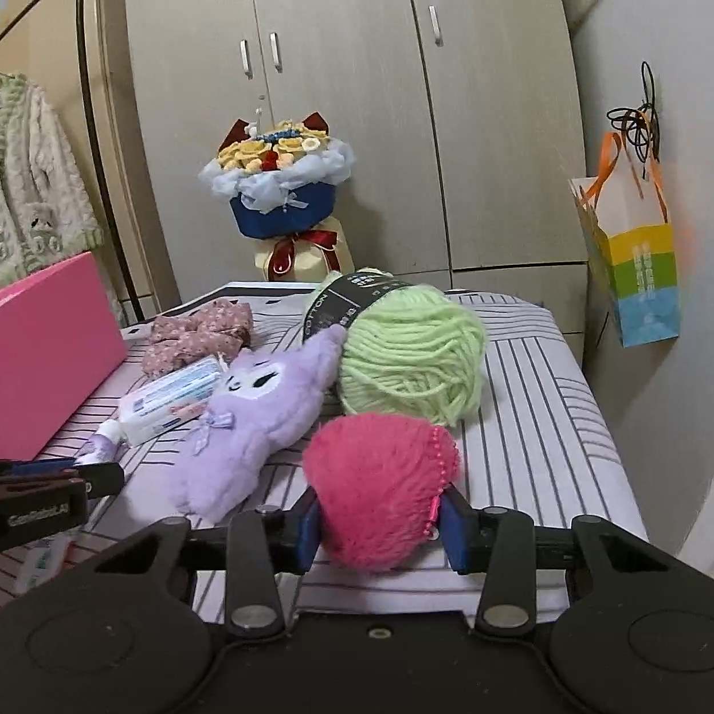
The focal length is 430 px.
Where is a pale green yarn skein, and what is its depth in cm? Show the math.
Pixel: (414, 348)
Edges: (345, 343), (481, 361)
Span in the image = sqrt((481 - 345)**2 + (361 - 343)**2) = 137 px
Actual span ~ 6.5 cm
Depth = focal length * actual span / span in the image = 430 * 6.5 / 137 = 20.4 cm
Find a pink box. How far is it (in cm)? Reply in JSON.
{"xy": [16, 363], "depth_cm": 23.1}
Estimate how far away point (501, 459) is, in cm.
20.4
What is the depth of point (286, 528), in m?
0.106
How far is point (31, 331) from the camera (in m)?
0.246
